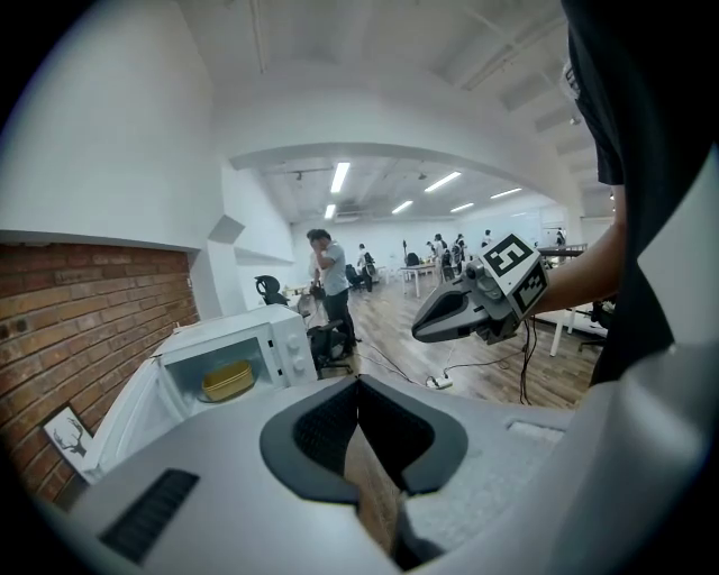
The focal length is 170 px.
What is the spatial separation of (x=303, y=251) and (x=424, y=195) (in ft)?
12.90

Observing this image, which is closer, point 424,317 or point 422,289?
point 424,317

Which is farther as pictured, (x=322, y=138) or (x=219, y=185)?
(x=322, y=138)

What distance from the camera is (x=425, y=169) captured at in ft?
10.39

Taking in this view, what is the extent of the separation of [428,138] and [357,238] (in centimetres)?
376.6

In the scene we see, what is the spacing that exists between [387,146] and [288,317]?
64.24 inches

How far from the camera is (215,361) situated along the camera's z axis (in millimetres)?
497

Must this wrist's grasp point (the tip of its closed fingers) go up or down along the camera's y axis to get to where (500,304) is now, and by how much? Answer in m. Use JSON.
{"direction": "up", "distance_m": 0.033}

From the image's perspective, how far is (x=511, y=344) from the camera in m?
1.52

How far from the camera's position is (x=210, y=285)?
96.7cm

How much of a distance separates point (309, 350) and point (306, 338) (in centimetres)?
4.5

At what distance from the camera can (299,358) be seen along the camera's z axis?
0.49 metres

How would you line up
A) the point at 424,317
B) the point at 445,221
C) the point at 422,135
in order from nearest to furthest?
the point at 424,317 → the point at 422,135 → the point at 445,221

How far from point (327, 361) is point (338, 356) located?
25.0cm

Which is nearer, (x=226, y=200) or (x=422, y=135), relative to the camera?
(x=226, y=200)

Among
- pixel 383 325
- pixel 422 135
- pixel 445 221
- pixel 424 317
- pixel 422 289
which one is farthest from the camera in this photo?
pixel 445 221

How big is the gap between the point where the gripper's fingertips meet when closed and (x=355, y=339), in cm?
222.5

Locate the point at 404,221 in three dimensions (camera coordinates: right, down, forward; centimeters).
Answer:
(144.4, -208.8, 497.7)

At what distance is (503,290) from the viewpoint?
16.2 centimetres

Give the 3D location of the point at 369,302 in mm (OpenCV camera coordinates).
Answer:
(271, 358, 4328)

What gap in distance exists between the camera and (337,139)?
1.12m

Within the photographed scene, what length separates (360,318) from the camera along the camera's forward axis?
10.904 ft

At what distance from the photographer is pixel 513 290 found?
15.3 centimetres

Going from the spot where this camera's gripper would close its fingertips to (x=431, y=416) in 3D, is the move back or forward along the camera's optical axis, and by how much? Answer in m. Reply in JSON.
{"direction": "back", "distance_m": 0.056}

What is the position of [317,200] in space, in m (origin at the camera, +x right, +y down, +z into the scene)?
(-1.085, -2.340, 4.128)

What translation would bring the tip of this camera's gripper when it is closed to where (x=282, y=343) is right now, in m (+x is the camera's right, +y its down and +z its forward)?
(-0.230, 0.106, 0.350)

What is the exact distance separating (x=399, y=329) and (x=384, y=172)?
3.27 metres
